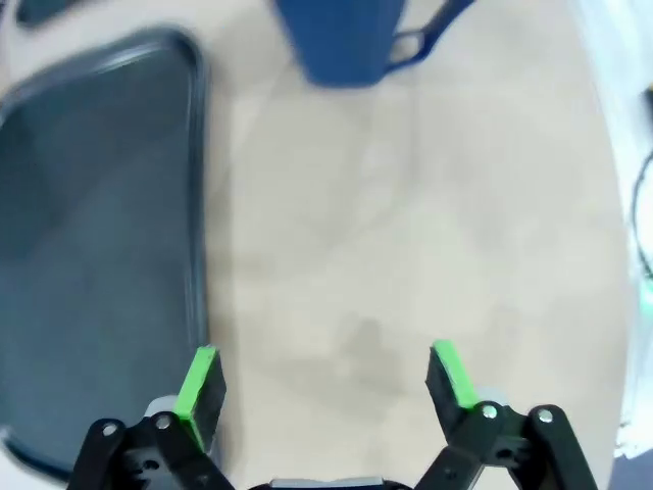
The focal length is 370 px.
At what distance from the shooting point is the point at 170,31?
0.214 meters

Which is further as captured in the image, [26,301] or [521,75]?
[26,301]

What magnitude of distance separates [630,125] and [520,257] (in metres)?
0.329

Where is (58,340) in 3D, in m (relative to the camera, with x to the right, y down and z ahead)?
(-0.196, 0.065, 0.216)

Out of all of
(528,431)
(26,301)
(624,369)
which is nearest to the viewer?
(528,431)

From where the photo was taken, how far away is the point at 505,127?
0.199 meters

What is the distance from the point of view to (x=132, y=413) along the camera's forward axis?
20.7 centimetres

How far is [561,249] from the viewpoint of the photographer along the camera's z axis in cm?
19.2

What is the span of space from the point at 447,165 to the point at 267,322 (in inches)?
5.36

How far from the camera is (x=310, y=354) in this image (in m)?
0.203

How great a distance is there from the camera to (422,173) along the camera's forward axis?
0.666 feet

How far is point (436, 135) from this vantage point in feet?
0.666

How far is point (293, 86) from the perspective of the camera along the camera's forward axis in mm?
213

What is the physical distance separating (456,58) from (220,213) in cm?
17.7

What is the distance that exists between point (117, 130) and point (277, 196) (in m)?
0.129

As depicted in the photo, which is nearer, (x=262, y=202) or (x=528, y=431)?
(x=528, y=431)

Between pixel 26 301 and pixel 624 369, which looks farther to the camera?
pixel 26 301

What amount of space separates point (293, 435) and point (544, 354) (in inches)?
6.21

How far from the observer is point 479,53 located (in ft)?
0.664

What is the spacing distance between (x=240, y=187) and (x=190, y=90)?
78 millimetres

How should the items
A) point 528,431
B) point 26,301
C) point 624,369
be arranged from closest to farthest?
point 528,431 < point 624,369 < point 26,301

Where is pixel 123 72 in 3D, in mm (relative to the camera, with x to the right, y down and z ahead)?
(-150, -132, 224)

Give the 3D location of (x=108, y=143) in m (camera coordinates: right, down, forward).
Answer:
(-0.152, -0.075, 0.221)
